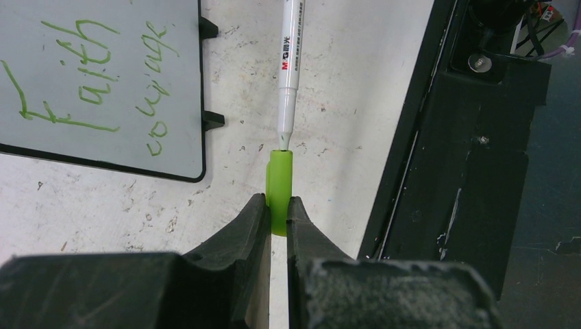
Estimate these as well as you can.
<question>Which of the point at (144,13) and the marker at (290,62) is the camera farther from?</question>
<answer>point at (144,13)</answer>
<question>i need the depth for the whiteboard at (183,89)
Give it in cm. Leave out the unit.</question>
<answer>35.7</answer>
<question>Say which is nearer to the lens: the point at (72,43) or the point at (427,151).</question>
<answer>point at (72,43)</answer>
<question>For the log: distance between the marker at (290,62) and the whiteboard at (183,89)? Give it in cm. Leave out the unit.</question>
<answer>26.0</answer>
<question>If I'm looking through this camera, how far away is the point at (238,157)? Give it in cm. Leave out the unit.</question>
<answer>38.2</answer>
